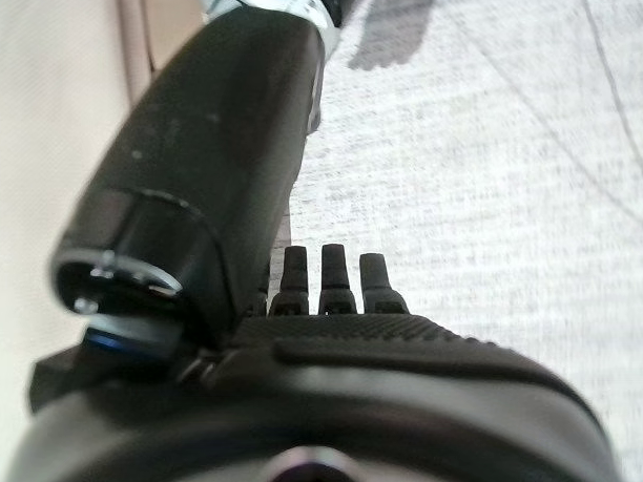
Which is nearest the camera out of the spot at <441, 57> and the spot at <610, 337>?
spot at <441, 57>
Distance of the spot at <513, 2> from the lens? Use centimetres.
51.6
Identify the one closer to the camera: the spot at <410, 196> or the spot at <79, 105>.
spot at <79, 105>
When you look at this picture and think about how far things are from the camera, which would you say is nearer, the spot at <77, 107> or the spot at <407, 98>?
spot at <77, 107>
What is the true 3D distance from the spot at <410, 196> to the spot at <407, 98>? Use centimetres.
16.6
